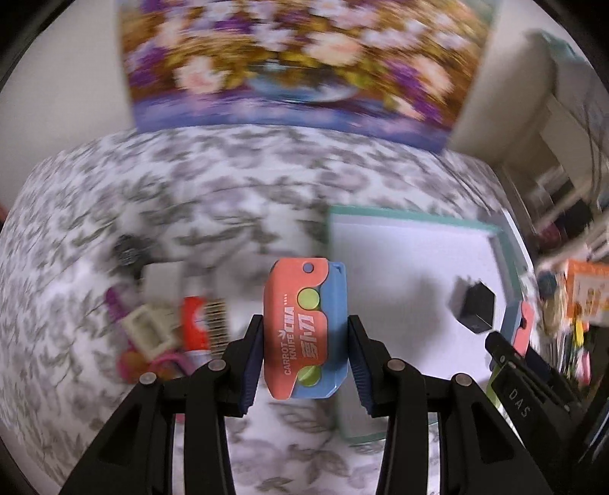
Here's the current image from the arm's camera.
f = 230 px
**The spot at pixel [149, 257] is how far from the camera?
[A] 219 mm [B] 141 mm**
A

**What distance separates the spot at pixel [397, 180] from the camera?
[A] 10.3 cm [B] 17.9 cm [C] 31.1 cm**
C

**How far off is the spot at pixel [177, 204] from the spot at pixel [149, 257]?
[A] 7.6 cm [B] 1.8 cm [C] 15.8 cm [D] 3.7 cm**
A

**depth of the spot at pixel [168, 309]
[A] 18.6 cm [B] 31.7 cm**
A

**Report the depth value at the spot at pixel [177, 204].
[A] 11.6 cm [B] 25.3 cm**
B

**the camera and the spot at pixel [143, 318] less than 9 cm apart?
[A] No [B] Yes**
A

